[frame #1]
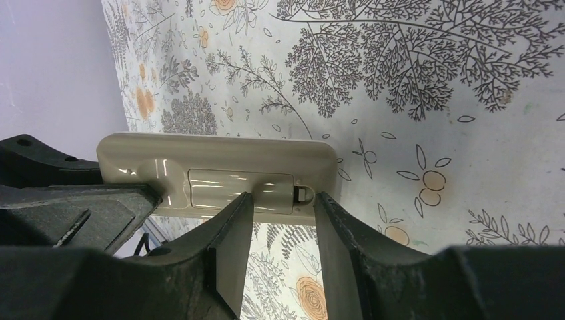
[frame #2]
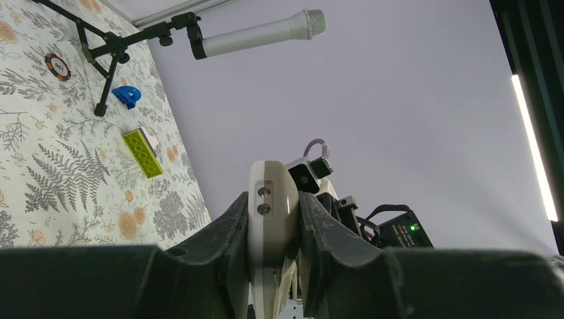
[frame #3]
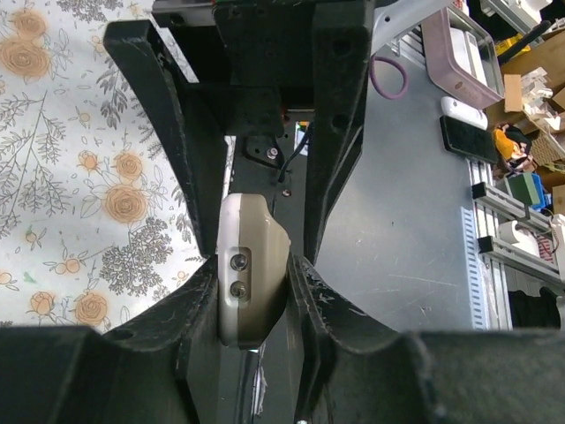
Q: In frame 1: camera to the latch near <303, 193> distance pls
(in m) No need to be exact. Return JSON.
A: {"value_m": 0.15}
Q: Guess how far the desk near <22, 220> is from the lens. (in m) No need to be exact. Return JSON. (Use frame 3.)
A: {"value_m": 0.32}
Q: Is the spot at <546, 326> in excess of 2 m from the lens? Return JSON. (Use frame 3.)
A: {"value": false}
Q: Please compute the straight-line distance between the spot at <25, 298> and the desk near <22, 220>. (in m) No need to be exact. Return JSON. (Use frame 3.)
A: {"value_m": 0.07}
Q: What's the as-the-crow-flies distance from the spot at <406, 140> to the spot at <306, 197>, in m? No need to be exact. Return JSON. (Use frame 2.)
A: {"value_m": 0.77}
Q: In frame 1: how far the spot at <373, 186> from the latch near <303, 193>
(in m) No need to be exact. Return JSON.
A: {"value_m": 0.04}
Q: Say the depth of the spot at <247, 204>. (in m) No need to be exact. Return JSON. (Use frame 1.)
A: {"value_m": 0.13}
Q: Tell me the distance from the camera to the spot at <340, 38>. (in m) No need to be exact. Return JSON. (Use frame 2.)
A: {"value_m": 0.81}
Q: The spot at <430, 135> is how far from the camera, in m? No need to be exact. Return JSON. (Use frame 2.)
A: {"value_m": 0.81}
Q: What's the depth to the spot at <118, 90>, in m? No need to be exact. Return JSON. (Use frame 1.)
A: {"value_m": 0.59}
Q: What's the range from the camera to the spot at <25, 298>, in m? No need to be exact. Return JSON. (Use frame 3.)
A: {"value_m": 0.31}
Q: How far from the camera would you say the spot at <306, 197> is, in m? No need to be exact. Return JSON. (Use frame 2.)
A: {"value_m": 0.13}
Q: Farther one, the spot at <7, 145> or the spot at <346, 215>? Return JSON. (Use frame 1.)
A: {"value": "spot at <7, 145>"}
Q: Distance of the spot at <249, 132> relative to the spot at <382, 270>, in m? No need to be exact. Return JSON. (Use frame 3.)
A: {"value_m": 0.39}
